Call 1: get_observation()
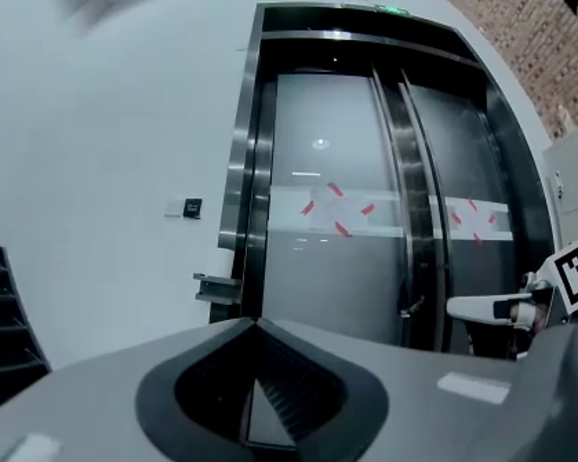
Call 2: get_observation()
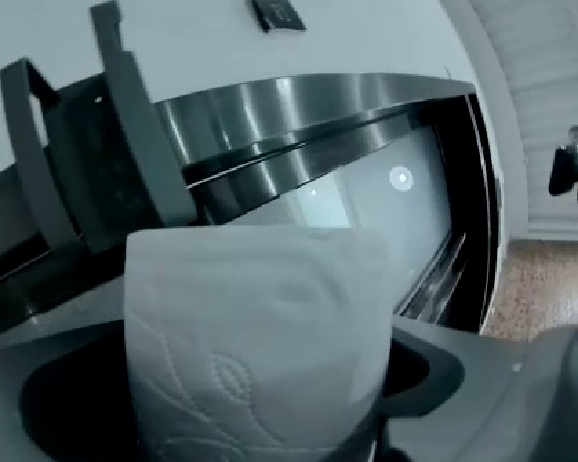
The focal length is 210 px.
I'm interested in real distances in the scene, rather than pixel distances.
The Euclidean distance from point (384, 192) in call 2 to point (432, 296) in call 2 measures 53.2 centimetres.
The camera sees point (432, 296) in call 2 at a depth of 84.1 centimetres.
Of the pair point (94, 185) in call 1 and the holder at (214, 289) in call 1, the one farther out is point (94, 185) in call 1.
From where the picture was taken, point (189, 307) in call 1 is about 78.8 centimetres away.
